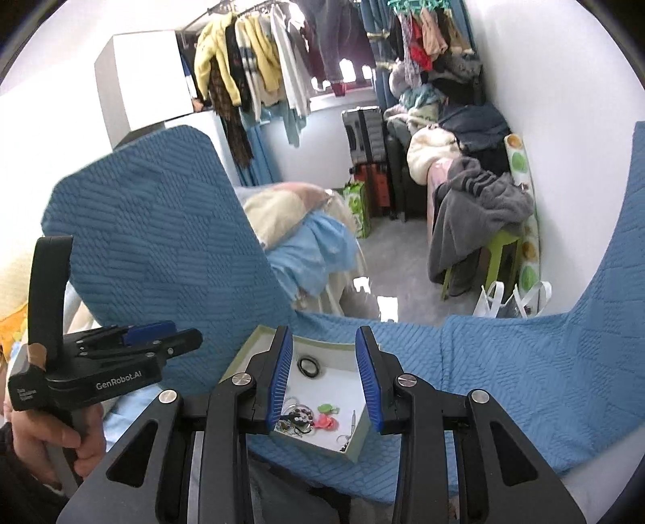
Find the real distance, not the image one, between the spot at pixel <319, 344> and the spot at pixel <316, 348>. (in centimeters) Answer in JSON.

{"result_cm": 1.9}

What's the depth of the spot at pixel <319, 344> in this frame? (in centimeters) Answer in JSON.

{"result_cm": 40.6}

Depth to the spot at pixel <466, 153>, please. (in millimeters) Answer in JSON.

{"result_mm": 904}

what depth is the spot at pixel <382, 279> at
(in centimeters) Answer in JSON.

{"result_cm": 128.9}

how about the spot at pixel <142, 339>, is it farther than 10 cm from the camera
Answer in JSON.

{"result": true}

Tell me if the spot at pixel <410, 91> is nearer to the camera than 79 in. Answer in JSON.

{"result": true}

